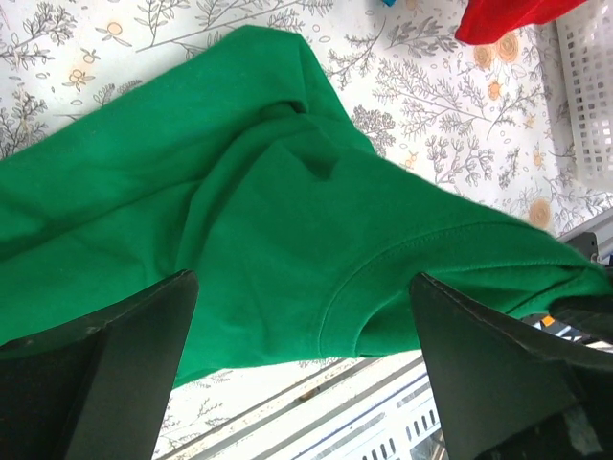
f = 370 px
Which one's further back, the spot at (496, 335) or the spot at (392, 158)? spot at (392, 158)
